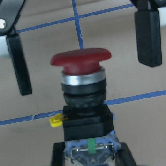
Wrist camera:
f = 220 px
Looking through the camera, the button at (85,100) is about 13.1 cm away.
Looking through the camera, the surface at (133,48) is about 50.4 cm away.
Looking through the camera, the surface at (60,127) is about 45.9 cm away.
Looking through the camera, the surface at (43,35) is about 55.2 cm away.
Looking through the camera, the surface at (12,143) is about 46.1 cm away.
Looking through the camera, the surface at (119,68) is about 49.1 cm away.
